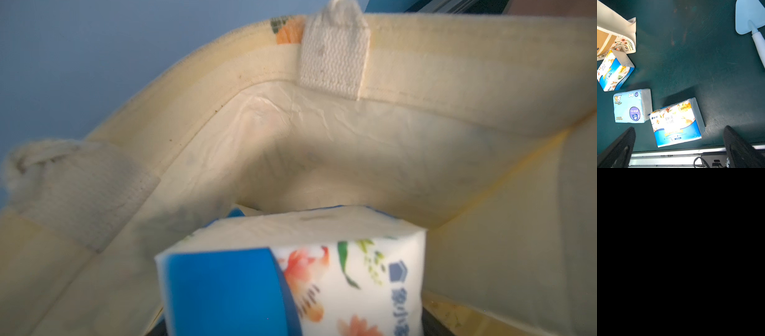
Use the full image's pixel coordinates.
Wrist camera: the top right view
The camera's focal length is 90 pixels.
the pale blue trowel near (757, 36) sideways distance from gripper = 0.195 m right
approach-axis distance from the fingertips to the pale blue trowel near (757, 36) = 0.187 m
